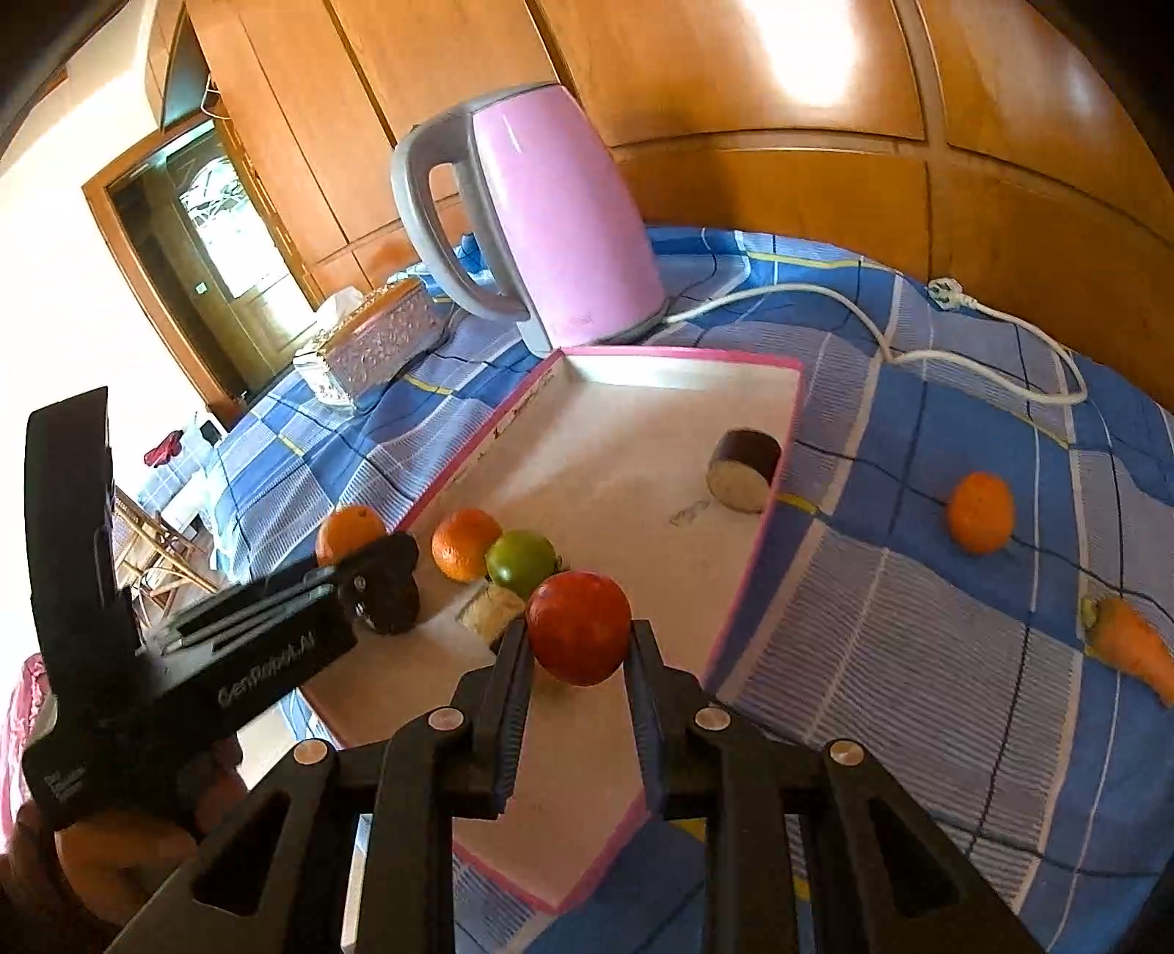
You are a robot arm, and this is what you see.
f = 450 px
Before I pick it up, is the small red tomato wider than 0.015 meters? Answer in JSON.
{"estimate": true}
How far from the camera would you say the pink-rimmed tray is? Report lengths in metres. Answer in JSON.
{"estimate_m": 0.281}
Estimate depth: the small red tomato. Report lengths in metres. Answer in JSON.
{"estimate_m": 0.107}
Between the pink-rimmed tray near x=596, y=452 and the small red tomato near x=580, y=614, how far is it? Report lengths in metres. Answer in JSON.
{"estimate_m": 0.185}
